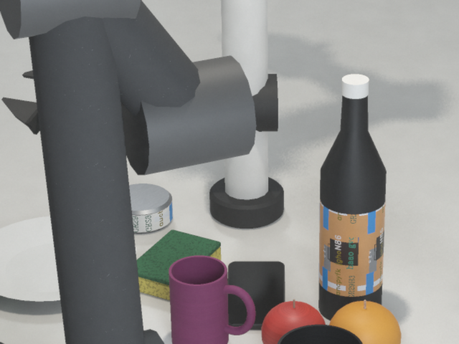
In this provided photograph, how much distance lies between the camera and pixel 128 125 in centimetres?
138.4

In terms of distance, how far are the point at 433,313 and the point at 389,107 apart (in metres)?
0.589

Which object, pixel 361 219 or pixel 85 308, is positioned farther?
pixel 361 219

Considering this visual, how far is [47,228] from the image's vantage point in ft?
6.299

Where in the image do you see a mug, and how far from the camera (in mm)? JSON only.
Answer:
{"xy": [204, 302], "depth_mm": 1644}

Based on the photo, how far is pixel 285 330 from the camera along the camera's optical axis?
5.308 ft

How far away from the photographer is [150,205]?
6.320 ft

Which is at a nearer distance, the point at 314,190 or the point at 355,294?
the point at 355,294

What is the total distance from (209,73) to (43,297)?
512 mm

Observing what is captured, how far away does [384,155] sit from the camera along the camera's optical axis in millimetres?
2120

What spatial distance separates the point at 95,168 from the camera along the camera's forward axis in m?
1.302

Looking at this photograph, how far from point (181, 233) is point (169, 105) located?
0.551m

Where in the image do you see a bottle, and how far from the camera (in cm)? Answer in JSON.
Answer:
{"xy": [351, 208], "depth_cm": 165.5}

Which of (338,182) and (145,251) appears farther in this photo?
(145,251)

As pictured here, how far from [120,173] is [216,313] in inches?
15.00

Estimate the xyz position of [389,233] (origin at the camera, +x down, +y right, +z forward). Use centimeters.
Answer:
(8.1, 21.1, 191.9)

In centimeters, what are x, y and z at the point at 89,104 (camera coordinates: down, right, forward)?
(-6.0, -12.3, 128.2)

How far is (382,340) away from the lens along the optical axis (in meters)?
1.598

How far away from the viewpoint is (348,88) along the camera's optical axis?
5.293 ft
